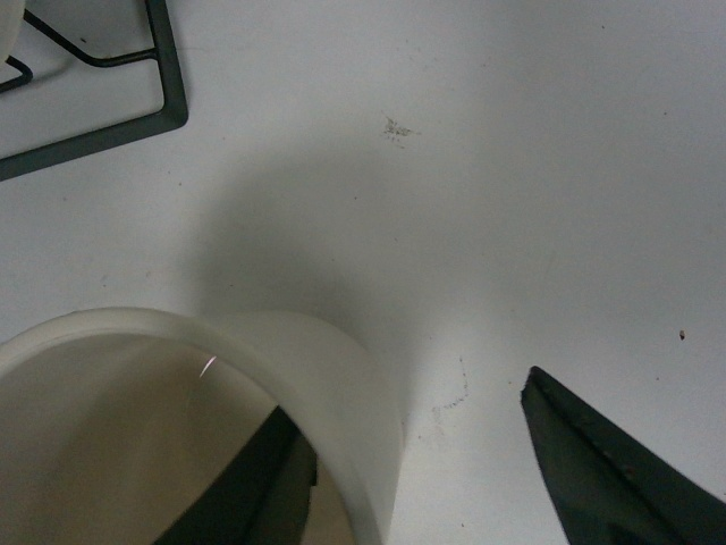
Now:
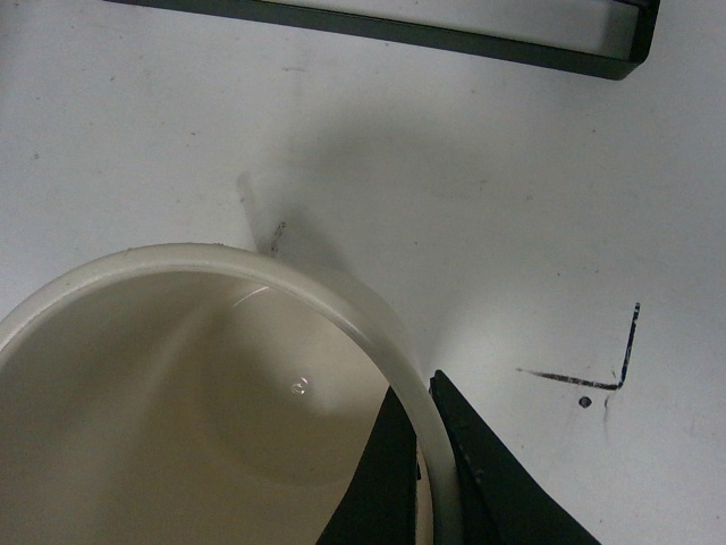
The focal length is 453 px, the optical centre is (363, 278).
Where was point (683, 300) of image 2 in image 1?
[318, 313]
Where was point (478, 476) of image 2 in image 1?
on the gripper
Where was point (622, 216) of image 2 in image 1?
[230, 256]
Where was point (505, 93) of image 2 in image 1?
[91, 190]
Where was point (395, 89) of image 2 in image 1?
[1, 230]
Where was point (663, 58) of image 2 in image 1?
[210, 93]
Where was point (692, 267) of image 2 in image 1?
[313, 277]
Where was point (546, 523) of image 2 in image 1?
on the gripper
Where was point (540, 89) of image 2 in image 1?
[119, 172]
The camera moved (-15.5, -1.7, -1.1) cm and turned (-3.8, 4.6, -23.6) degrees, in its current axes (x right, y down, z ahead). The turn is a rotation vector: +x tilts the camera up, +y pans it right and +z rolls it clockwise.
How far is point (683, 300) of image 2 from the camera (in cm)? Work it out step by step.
Match in image 1: (318, 313)
Lens distortion: small
Without the rotation = (318, 313) rotated by (3.8, -4.6, 23.6) degrees = (278, 255)
Shift in x = 278 - 683 = -405 px
Pixels from centre = 278 - 363 = -85 px
Depth = (focal length × move right - pixels from centre × move ahead) / shift = (453 × (-15.5) - (-85) × (-1.1)) / (-405) = (-7021.5 - 93.5) / (-405) = -7115 / (-405) = 17.6 cm
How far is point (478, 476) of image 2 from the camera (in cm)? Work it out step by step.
Match in image 1: it moves with the camera, so can't triangulate
Depth ≈ 6.9 cm
